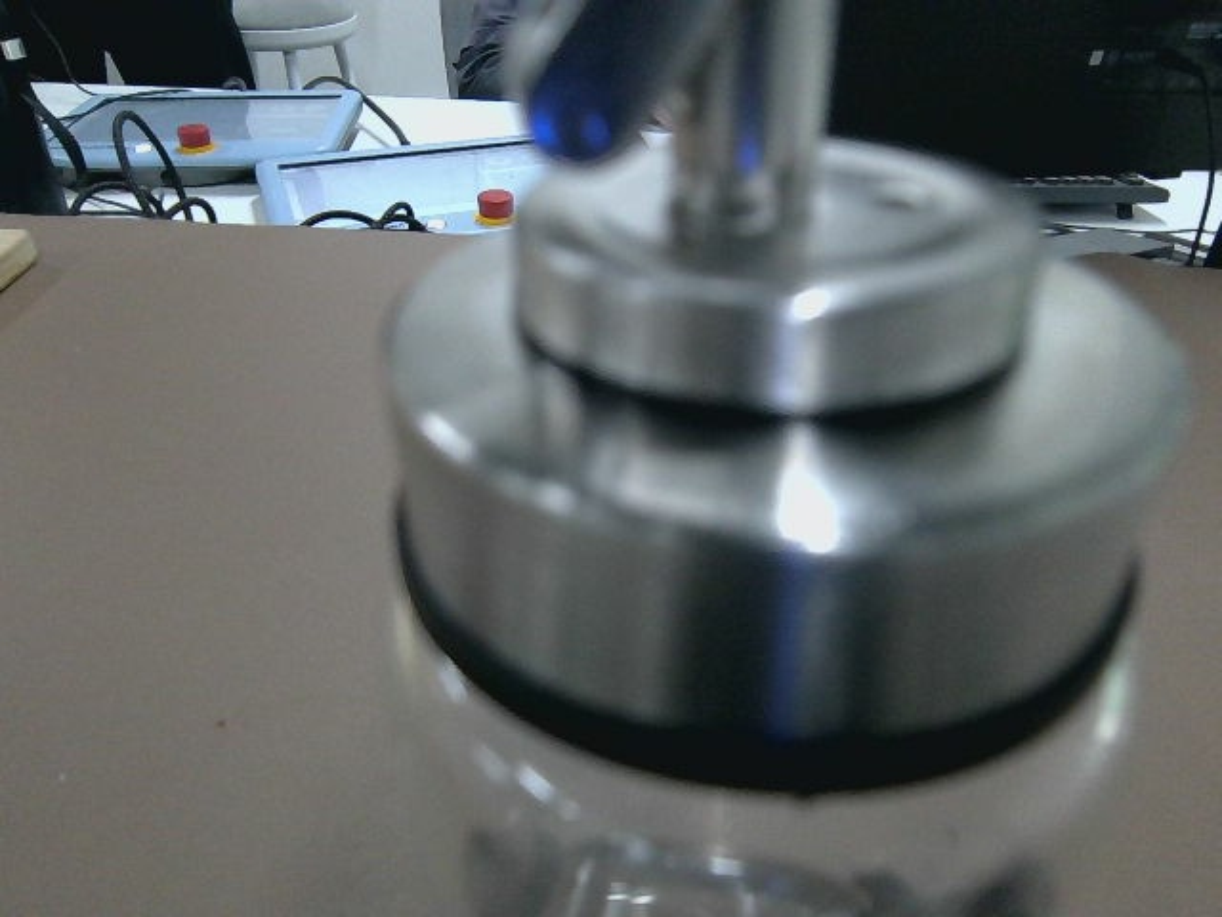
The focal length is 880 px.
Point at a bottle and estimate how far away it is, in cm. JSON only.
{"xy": [783, 467], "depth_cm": 25.2}
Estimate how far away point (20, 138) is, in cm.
63.1
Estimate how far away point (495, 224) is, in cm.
69.9
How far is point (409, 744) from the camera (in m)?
0.23
